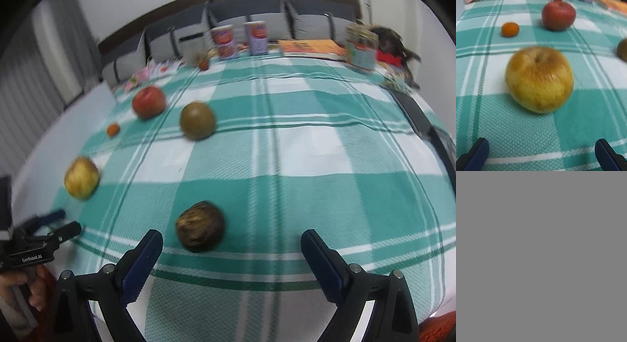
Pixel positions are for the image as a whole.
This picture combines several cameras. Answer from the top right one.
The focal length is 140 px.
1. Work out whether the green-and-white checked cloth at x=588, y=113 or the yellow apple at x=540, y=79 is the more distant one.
the green-and-white checked cloth
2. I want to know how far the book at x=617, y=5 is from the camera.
about 48.8 centimeters
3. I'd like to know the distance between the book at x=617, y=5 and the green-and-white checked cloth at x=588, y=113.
about 67.3 centimeters
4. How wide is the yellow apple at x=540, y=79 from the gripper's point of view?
about 6.1 centimeters
